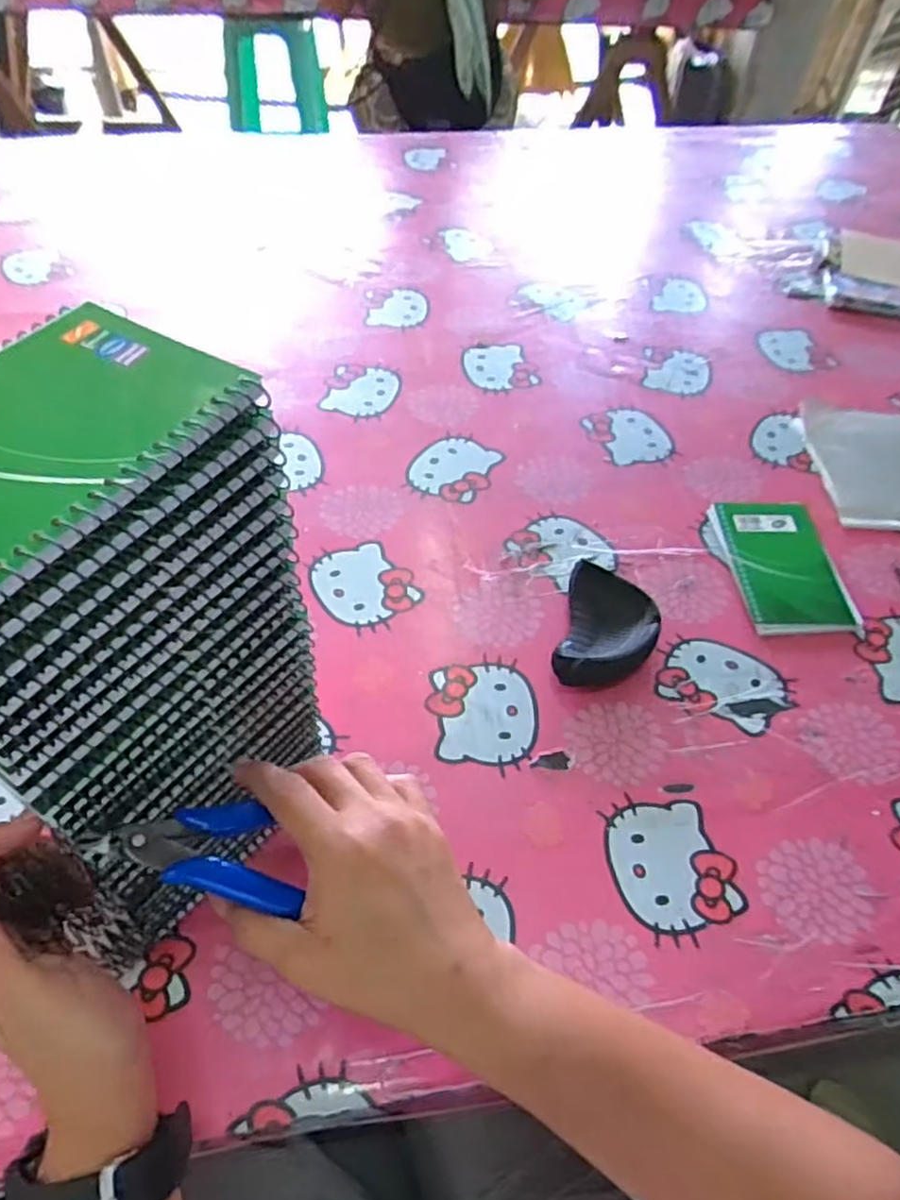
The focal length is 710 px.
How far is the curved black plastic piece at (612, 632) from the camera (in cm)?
50.6
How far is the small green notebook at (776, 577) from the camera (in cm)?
56.5
